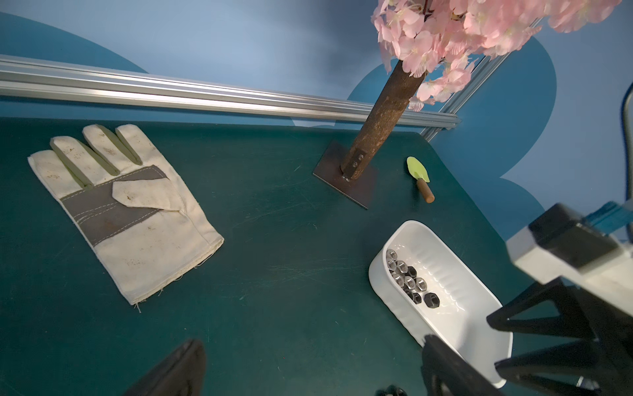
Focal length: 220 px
Query: Suppose you stand behind the camera facing the same way. Which shoulder, left or right, is the beige work glove closer to?
Result: left
Query: Is the beige work glove inside a full-height crop that spans from the image's left edge to the gripper?
Result: yes
